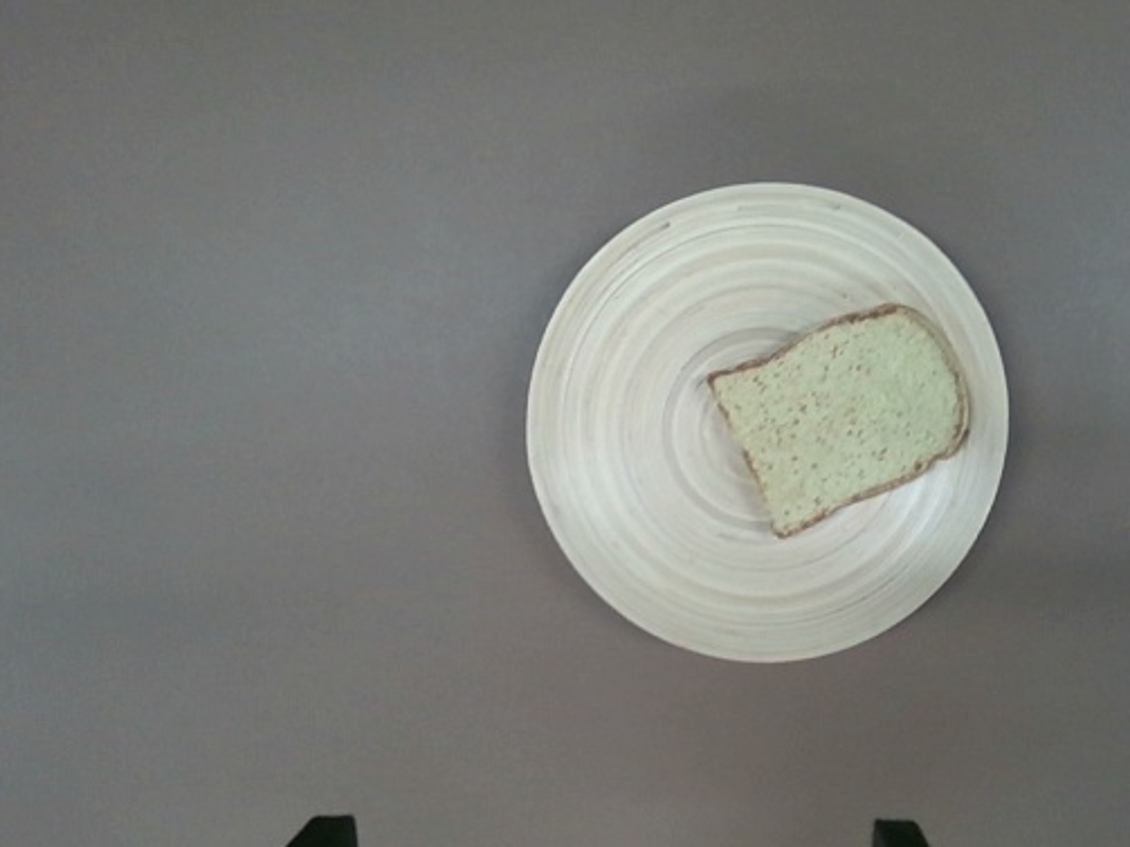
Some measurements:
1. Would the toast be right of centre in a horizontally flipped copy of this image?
no
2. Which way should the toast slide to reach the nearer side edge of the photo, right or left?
right
